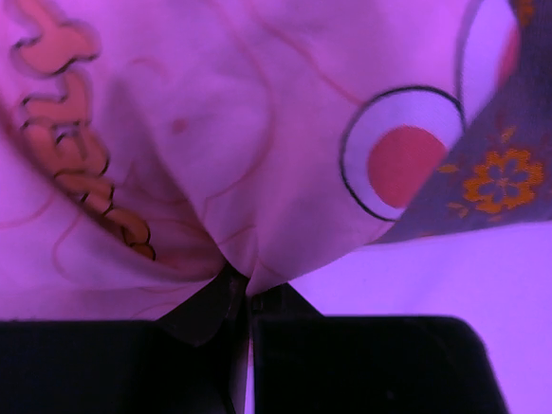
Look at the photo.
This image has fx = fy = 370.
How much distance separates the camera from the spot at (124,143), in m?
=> 0.126 m
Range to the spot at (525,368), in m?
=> 0.222 m
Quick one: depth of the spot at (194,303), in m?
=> 0.089 m
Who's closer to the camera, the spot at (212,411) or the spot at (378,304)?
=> the spot at (212,411)
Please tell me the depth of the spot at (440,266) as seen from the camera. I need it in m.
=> 0.188 m
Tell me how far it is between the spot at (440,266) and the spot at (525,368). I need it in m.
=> 0.102 m
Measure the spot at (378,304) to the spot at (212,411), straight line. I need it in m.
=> 0.146 m
